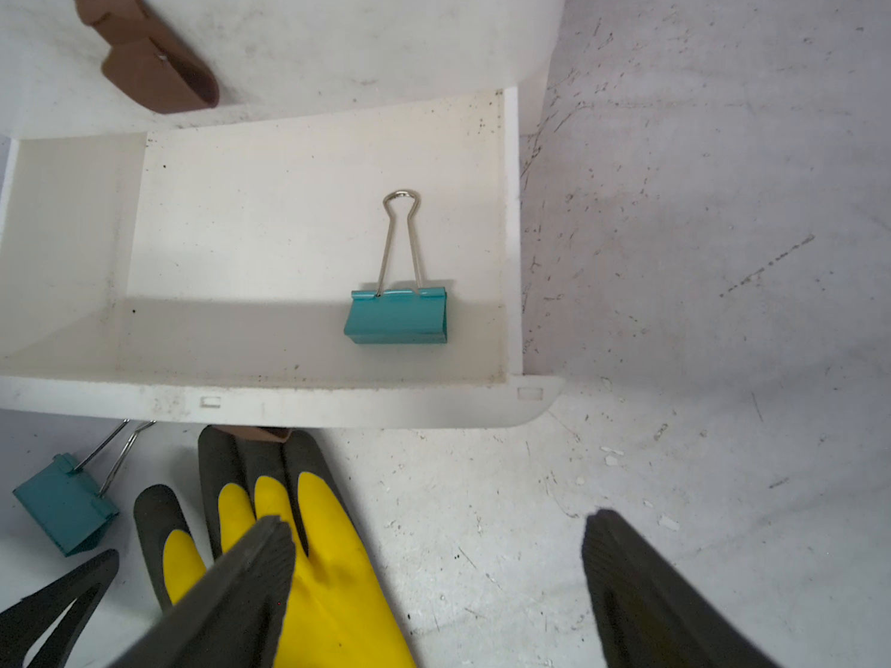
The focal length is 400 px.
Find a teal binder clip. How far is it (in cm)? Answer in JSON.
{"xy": [390, 316], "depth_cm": 21.1}
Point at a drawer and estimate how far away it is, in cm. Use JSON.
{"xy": [183, 254], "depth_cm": 25.1}
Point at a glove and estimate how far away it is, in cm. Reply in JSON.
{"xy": [258, 479], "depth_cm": 20.3}
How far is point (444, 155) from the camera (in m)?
0.23
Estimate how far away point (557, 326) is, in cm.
22.0
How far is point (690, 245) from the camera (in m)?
0.21
